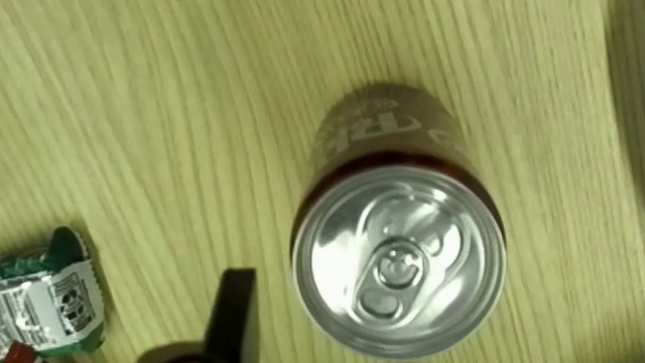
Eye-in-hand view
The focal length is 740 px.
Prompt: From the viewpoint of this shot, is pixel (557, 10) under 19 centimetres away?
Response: no

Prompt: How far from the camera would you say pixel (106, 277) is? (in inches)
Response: 12.1 inches.

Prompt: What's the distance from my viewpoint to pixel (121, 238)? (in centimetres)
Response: The depth is 30.1 centimetres.

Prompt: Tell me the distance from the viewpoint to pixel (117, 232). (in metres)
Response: The camera is 0.300 metres from pixel (117, 232).

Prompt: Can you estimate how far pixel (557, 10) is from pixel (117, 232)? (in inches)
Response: Looks like 7.5 inches.

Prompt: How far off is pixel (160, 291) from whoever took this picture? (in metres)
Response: Pixel (160, 291) sits about 0.307 metres away.

